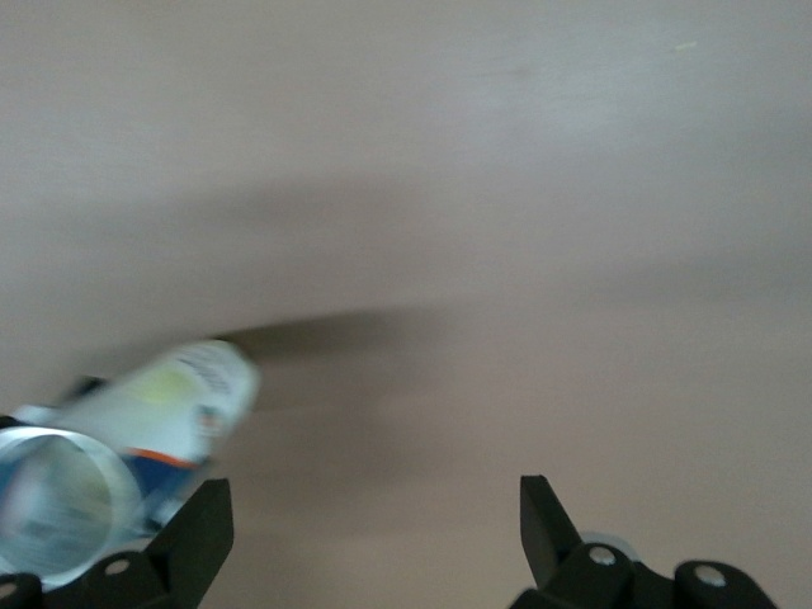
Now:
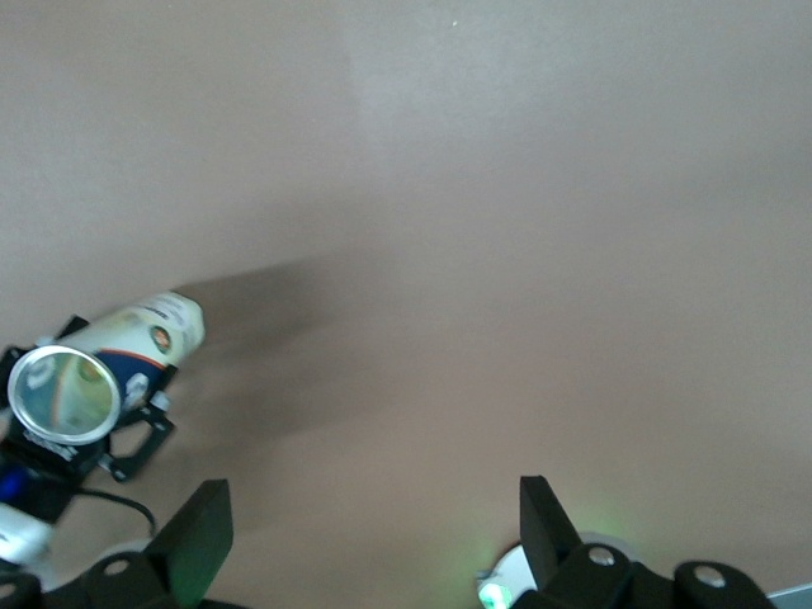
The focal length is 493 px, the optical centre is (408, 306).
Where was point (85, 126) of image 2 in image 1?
[153, 111]
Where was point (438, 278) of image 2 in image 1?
[574, 379]
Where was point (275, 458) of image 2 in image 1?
[315, 563]
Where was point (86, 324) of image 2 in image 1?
[105, 383]
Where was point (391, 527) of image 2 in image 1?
out of view
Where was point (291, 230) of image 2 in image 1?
[395, 287]
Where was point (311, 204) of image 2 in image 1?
[429, 258]
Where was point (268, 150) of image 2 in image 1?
[387, 178]
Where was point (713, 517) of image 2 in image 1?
out of view
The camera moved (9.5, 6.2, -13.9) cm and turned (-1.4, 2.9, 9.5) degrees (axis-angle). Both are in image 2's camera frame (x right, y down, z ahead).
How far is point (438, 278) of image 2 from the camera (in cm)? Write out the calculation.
Same point in image 1: (574, 379)
Lens distortion: small
Without the rotation = (574, 379) rotated by (1.4, -2.9, -9.5) degrees = (555, 340)
Shift in x = 555 - 438 = 117 px
Pixels from centre = 555 - 408 = 147 px
Depth = (focal length * move right - pixels from centre * move ahead) / shift = (493 * 9.5 - 147 * (-13.9)) / 117 = (4683.5 - (-2043.3)) / 117 = 6726.8 / 117 = 57.5 cm
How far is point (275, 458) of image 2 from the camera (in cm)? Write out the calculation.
Same point in image 1: (315, 563)
Lens distortion: small
Without the rotation = (315, 563) rotated by (1.4, -2.9, -9.5) degrees = (333, 564)
Shift in y = 564 - 458 = 106 px
Pixels from centre = 564 - 306 = 258 px
Depth = (focal length * move down - pixels from centre * move ahead) / shift = (493 * 6.2 - 258 * (-13.9)) / 106 = (3056.6 - (-3586.2)) / 106 = 6642.8 / 106 = 62.7 cm
